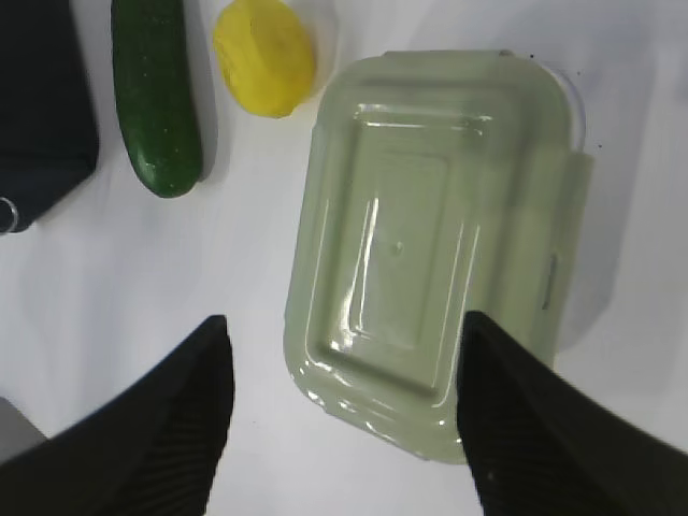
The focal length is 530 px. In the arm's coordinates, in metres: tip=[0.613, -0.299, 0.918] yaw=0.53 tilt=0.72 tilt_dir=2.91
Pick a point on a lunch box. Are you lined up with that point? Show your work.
Lunch box: at (430, 253)
Where the gripper would land if lowered straight down: (499, 304)
Gap right in the image ≈ -0.009 m
Gap up in the image ≈ 0.023 m
Image right, in the arm's axes = (cos(yaw), sin(yaw)) = (cos(0.53), sin(0.53)) = (0.863, 0.506)
Image up, in the arm's axes = (-sin(yaw), cos(yaw)) = (-0.506, 0.863)
Move = gap right × image right + gap up × image up = -0.009 × (0.863, 0.506) + 0.023 × (-0.506, 0.863) = (-0.019, 0.015) m
Target = tip + move = (0.613, -0.299) + (-0.019, 0.015) = (0.594, -0.284) m
Length of the move = √((-0.019)² + 0.015²) = 0.024 m
Lined up (within 0.02 m)? 0.024 ≥ 0.02, so no
